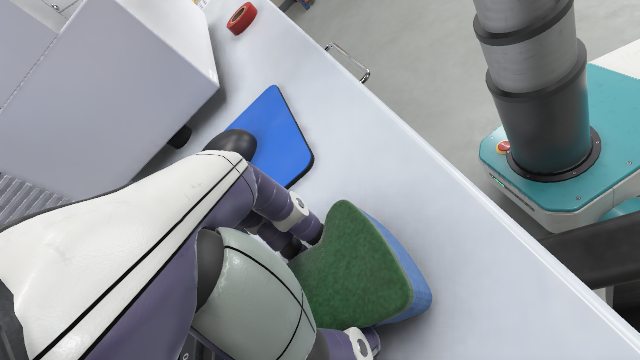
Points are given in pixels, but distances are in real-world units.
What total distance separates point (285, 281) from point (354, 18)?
2.515m

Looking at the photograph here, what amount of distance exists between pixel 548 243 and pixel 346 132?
9.99 inches

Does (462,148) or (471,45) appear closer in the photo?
(462,148)

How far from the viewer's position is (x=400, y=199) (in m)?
0.185

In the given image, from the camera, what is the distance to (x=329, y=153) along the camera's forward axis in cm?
24.6

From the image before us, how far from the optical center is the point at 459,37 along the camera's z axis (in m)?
1.521

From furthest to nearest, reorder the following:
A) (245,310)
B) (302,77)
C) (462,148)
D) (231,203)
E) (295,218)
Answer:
(462,148) > (302,77) > (295,218) > (231,203) > (245,310)

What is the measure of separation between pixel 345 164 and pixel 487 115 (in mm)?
1199

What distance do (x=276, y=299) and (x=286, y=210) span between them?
7.1 cm

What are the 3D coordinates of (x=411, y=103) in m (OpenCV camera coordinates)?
(0.441, -0.369, 1.500)

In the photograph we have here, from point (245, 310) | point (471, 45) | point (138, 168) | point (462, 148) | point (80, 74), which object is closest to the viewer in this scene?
point (245, 310)

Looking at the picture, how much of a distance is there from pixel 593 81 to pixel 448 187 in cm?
95.7

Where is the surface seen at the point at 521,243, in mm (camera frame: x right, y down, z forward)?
(88, 28, 136)

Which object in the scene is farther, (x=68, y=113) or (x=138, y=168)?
(x=138, y=168)

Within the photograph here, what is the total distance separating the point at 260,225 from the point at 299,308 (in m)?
0.091

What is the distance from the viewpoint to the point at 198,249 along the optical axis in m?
0.077

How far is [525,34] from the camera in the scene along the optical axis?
0.487 metres

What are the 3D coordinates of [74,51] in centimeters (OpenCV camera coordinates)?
(-27.2, -14.3, 34.5)

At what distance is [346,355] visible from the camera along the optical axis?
112 millimetres

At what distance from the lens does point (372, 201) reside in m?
0.197

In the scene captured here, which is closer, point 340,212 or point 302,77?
point 340,212

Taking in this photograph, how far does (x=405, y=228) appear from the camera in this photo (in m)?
0.174

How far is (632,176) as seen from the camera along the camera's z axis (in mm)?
685
